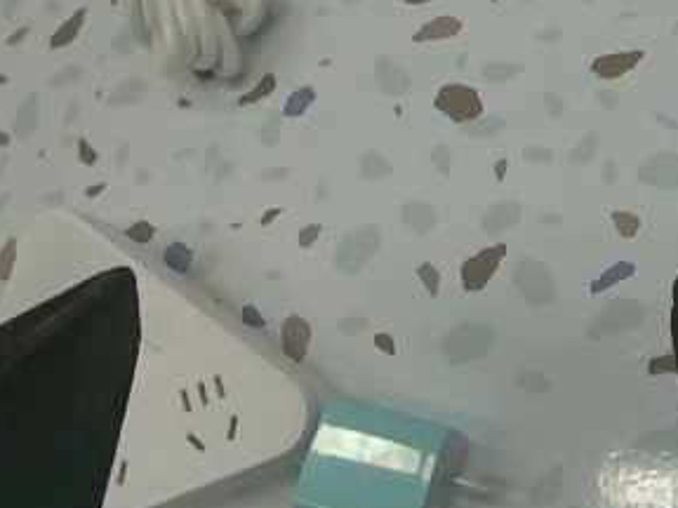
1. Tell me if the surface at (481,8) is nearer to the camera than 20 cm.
Nope.
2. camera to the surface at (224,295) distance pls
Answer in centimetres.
36.8 cm.
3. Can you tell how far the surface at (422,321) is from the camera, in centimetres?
33.0 cm.
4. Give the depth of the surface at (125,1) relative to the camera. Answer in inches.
15.8 in.
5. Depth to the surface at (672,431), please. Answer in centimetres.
28.2 cm.
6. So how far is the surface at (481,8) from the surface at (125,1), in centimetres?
15.3 cm.
